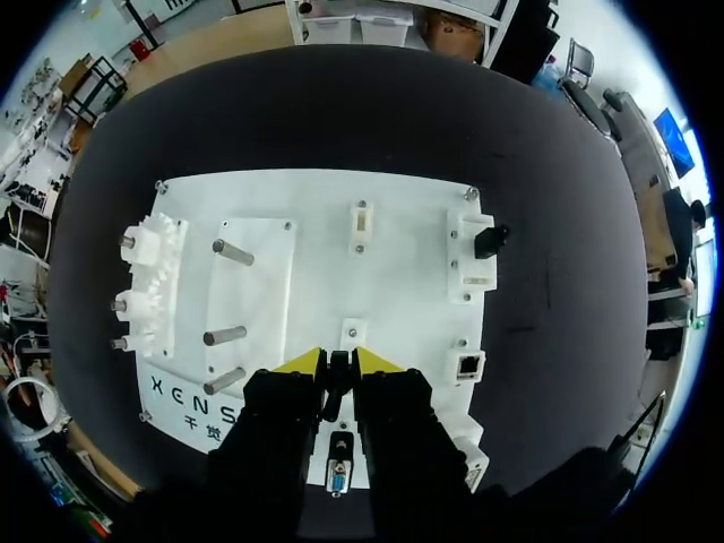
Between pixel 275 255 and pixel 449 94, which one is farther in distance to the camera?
pixel 449 94

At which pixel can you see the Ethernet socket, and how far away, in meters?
(470, 364), 0.132 meters

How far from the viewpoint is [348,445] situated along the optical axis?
11.8cm

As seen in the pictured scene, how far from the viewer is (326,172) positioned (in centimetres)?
17.2

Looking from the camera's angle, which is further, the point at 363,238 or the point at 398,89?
the point at 398,89

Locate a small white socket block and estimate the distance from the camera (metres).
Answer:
(353, 330), 0.154 metres

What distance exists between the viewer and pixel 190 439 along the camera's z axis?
0.136 m

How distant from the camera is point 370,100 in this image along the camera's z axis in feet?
0.636

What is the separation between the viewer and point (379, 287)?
158 millimetres

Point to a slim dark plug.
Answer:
(337, 379)

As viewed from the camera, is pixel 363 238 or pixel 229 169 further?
pixel 229 169

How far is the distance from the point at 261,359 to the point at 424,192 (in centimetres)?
16.6

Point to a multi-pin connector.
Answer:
[337,476]

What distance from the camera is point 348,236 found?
0.163 metres

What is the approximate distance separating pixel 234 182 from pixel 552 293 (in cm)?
29.7

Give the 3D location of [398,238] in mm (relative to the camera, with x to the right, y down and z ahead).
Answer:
(34, -18, 162)

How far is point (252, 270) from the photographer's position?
15.5 centimetres

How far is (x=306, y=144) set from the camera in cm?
18.6

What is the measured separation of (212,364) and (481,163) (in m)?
0.280

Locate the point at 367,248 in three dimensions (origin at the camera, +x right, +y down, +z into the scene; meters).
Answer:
(0.012, -0.011, 0.161)

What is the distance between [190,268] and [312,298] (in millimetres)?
104
